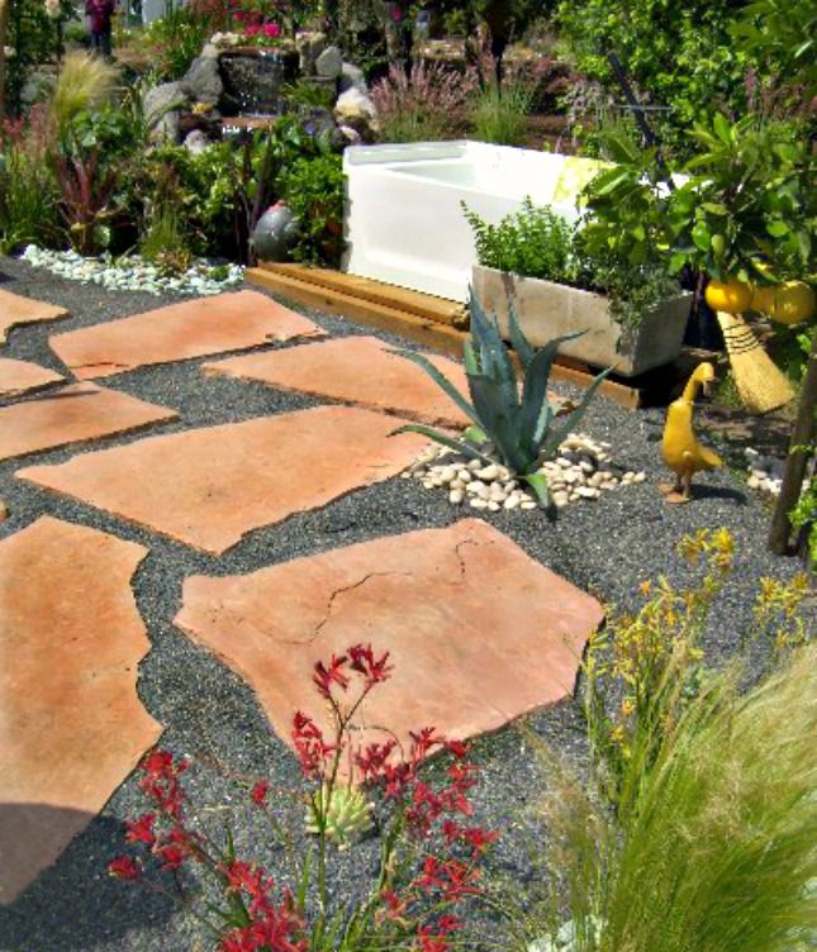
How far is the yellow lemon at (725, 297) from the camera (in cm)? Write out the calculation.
Edge pixels: (704, 297), (752, 297)
Physical size ≈ 14.6 cm
Size in the image = 752 - 704 = 48 px
Focal length ≈ 1200 px
Distance = focal length * physical size / size in the image = 1200 * 14.6 / 48 = 365.0 cm
